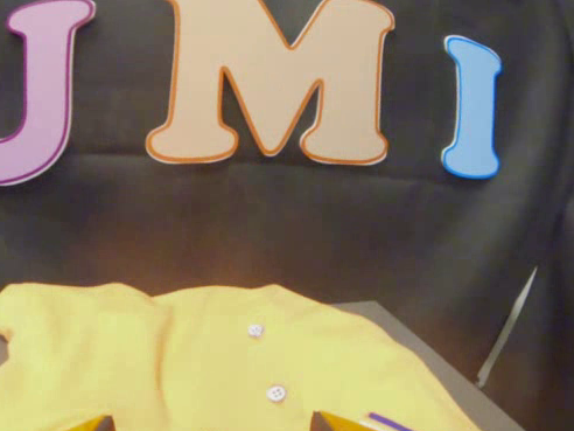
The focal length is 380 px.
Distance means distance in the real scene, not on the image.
How far does point column 481, row 137 sit from point column 312, row 234?
About 37.4 centimeters apart.
What distance separates point column 135, row 200 from the camera?
Point column 135, row 200 sits about 47.9 centimeters away.
Point column 135, row 200 and point column 62, row 35: distance?
My estimate is 28.2 centimeters.
Which is closer to where the photo was taken from, point column 82, row 155 or point column 481, row 137?
Point column 82, row 155, by the look of it.
What's the distance to point column 456, row 165 from the camera position?
Estimated at 61.0 centimeters.
Tell me the distance from the camera to point column 106, row 129.
Roughly 44.1 centimeters.
For this image, determine the depth of point column 312, row 234.
That's 56.5 centimeters.
